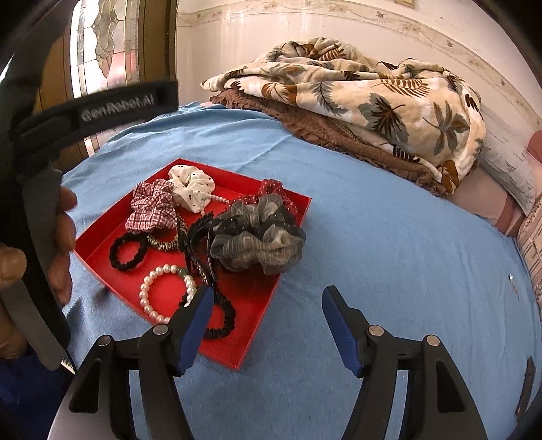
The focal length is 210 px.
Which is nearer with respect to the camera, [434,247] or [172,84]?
[172,84]

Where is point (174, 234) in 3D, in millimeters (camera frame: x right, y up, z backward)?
(-118, 0, -248)

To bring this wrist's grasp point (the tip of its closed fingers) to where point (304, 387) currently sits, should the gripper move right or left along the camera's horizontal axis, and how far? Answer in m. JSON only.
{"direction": "right", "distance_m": 0.032}

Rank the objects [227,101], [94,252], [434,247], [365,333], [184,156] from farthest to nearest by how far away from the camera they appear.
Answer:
1. [227,101]
2. [184,156]
3. [434,247]
4. [94,252]
5. [365,333]

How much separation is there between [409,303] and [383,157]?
0.402 meters

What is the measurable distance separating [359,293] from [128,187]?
0.415 m

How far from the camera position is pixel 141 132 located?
498 millimetres

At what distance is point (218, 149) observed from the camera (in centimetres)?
43.8

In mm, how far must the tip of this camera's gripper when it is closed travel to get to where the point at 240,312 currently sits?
84

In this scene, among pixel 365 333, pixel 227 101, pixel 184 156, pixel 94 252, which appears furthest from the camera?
pixel 227 101

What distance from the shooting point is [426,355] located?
0.053 m

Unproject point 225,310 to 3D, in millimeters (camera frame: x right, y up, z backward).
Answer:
(-40, -73, -185)

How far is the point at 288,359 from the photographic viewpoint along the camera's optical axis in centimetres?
16.9

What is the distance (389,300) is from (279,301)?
14.1cm

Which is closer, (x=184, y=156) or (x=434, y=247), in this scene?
(x=434, y=247)

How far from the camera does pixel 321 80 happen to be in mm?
457

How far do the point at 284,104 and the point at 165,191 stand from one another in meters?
0.493

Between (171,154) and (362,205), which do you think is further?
(171,154)

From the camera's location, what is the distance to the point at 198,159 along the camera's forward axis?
1.291 ft

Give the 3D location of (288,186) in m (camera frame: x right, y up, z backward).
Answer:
(0.038, 0.085, -0.364)

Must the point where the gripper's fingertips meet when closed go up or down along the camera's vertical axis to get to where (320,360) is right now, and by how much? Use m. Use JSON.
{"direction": "down", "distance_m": 0.086}

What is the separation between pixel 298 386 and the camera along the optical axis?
0.150 meters

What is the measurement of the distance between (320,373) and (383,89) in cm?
60.8

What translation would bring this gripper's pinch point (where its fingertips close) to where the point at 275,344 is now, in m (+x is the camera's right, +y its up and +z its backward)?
(0.006, -0.069, -0.051)

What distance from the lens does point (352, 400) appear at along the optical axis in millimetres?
138

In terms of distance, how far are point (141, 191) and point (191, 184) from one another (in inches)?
2.98

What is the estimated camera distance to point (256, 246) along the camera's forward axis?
16.5 cm
